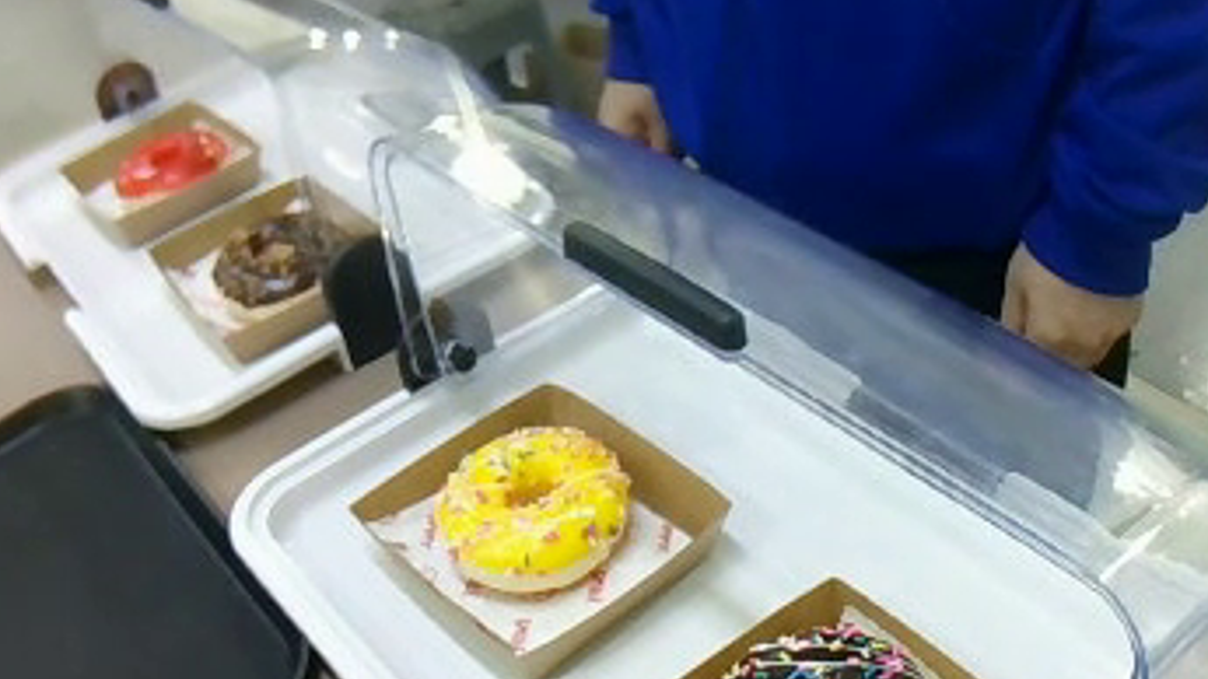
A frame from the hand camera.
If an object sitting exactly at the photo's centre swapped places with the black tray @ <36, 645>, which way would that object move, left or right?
left
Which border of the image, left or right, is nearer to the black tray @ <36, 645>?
left
